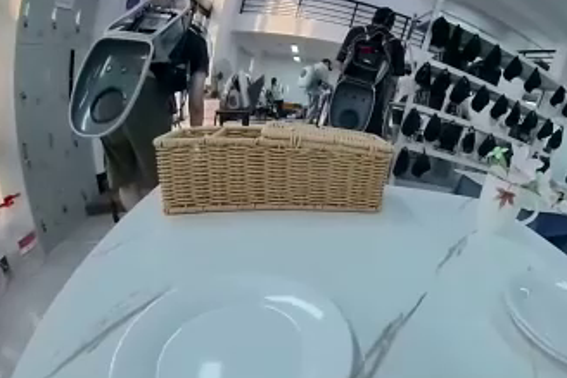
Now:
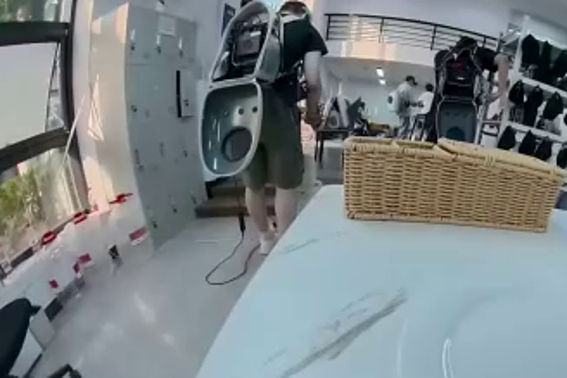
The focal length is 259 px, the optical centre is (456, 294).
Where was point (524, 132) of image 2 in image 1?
[430, 115]
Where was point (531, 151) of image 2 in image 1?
[436, 134]
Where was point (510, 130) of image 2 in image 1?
[415, 113]
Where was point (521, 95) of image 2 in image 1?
[428, 78]
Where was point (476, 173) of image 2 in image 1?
[284, 155]
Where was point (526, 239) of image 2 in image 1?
[354, 220]
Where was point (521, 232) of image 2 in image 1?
[347, 213]
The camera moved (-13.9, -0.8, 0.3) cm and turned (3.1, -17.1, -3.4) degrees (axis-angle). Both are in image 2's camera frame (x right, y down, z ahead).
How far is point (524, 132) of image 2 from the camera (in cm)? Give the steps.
Same point in image 1: (430, 115)
Lens distortion: too large to triangulate
Depth by eye ≈ 221.9 cm
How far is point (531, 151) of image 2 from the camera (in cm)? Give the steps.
Same point in image 1: (436, 134)
Lens distortion: too large to triangulate
Depth by eye ≈ 236.6 cm
